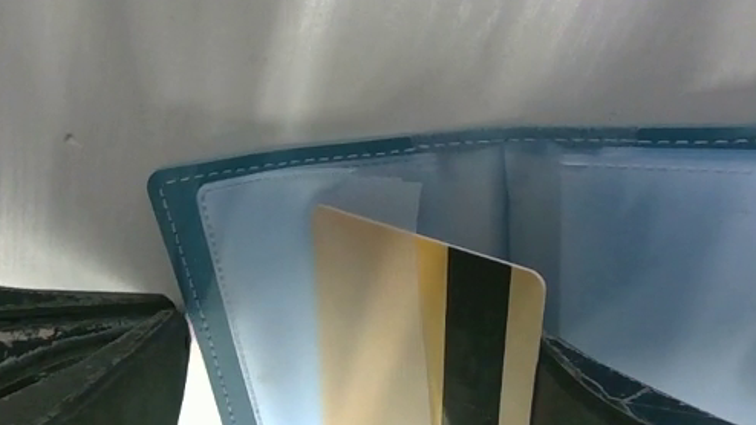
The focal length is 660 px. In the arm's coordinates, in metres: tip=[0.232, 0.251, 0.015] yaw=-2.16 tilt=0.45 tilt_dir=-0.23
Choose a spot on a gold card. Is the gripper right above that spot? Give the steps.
Gold card: pixel (430, 311)
Where the gripper would land: (337, 321)
Error right in the picture ≈ 0.021 m
Error up in the picture ≈ 0.013 m
Picture right, in the arm's axes = (cos(yaw), sin(yaw)) = (cos(-2.16), sin(-2.16)) = (-0.556, -0.831)
Picture up, in the arm's axes = (-sin(yaw), cos(yaw)) = (0.831, -0.556)
Move = error right × picture right + error up × picture up = 0.021 × (-0.556, -0.831) + 0.013 × (0.831, -0.556) = (-0.001, -0.025) m
Goal = tip + move = (0.232, 0.251) + (-0.001, -0.025) = (0.231, 0.226) m
Distance to move = √((-0.001)² + (-0.025)²) = 0.025 m
Lined up (within 0.02 m)? 0.025 ≥ 0.02, so no
